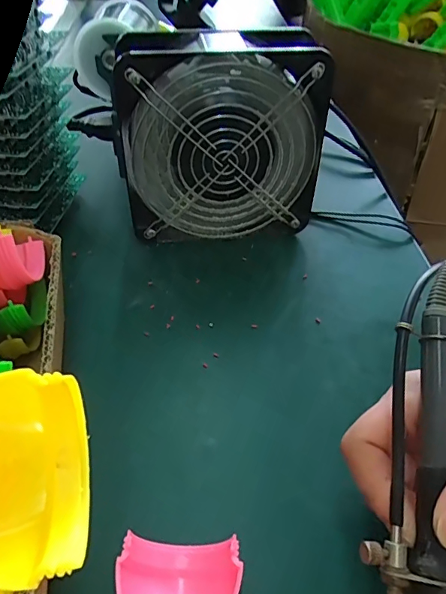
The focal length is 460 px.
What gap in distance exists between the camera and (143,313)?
0.332m

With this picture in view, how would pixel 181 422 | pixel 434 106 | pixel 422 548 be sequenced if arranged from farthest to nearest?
1. pixel 434 106
2. pixel 181 422
3. pixel 422 548

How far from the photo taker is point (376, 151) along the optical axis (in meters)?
0.711

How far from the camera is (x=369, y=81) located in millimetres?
615

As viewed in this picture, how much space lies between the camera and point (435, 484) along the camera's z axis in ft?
0.597

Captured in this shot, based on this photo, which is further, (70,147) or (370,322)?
(70,147)

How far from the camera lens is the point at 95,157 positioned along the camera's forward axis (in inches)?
17.00

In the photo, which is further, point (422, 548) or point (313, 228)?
point (313, 228)

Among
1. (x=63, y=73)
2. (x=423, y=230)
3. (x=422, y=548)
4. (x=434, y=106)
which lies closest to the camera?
(x=422, y=548)

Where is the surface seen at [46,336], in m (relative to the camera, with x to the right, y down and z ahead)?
(-0.085, 0.019, 0.222)

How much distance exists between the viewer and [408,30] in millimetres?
645

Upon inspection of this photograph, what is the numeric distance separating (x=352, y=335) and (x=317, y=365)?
0.123ft

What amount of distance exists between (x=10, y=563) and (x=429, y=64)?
64.1cm

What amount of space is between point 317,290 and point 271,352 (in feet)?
0.236

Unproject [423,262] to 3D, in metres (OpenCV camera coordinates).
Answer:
(0.167, -0.029, 0.385)

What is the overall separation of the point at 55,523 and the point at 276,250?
0.947 feet

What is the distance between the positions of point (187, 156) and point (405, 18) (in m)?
0.460

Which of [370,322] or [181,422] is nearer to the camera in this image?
[181,422]

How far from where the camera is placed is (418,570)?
0.566ft

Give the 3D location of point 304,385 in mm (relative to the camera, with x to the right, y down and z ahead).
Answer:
(53, 58, 301)

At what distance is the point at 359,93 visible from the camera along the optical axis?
650 mm

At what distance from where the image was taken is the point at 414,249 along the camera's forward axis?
0.395m

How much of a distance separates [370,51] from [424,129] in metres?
0.163
